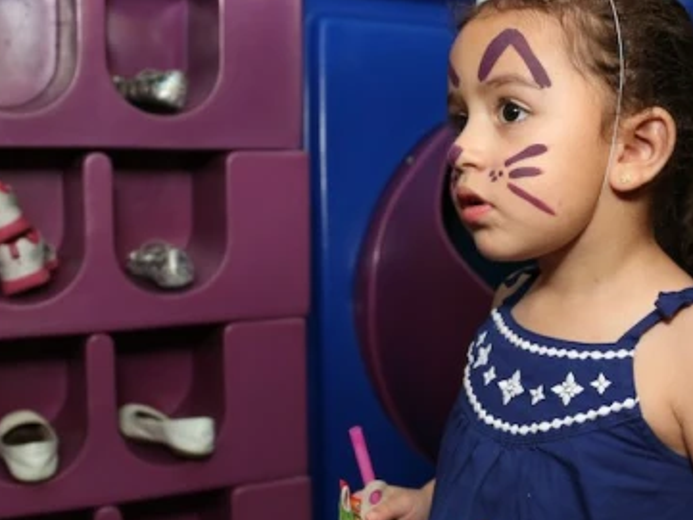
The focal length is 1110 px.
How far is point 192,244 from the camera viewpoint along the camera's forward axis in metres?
1.36

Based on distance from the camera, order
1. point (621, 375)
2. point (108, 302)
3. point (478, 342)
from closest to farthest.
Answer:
point (621, 375) < point (478, 342) < point (108, 302)

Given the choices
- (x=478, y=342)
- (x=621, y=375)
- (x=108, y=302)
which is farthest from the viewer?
(x=108, y=302)

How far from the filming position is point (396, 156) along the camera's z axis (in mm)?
1372

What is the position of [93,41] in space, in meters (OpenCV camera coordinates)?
(-0.26, -0.22, 1.18)

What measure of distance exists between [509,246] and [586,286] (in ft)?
0.24

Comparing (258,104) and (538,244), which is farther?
(258,104)

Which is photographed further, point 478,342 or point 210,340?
point 210,340

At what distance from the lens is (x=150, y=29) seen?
1.37m

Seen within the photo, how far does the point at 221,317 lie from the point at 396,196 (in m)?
0.25

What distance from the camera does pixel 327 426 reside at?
52.9 inches

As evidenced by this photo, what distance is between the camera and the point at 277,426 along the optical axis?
1284mm

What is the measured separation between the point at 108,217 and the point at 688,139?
0.64m

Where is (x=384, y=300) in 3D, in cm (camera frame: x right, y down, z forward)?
(5, 5, 132)

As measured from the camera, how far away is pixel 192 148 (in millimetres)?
1245

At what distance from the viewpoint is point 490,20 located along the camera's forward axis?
2.63 feet

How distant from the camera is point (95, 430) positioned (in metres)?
1.22

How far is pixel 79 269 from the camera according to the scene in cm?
121

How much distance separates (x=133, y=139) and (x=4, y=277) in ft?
0.64

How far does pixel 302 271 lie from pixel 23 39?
1.34ft

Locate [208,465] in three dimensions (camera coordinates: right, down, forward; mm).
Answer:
(-152, 229, 1262)

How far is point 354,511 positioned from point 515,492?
0.15 metres
